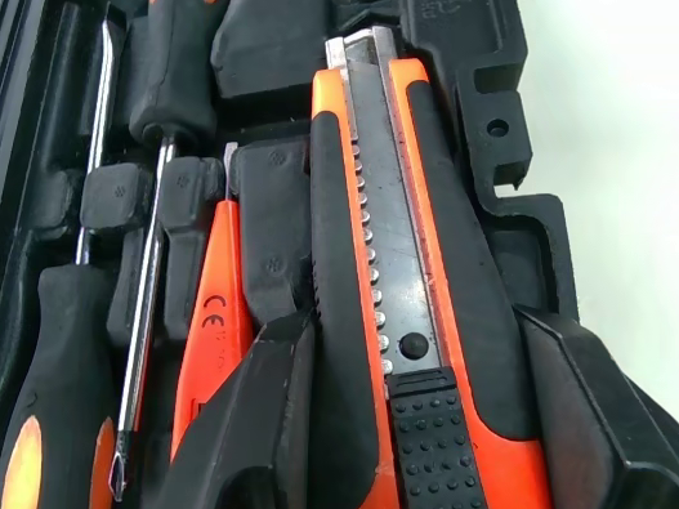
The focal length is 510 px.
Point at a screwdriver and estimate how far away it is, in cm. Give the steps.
Position in the image: (52, 495)
Edge pixels: (13, 413), (113, 424)
Apparent size = √((113 − 13)² + (424 − 413)²) = 101 px
True size ≈ 2.3 cm
Distance from the camera = focal length × true size ÷ apparent size = 510 × 2.3 ÷ 101 = 11.6 cm
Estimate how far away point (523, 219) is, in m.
0.105
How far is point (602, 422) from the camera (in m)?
0.067
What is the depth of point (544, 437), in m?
0.086
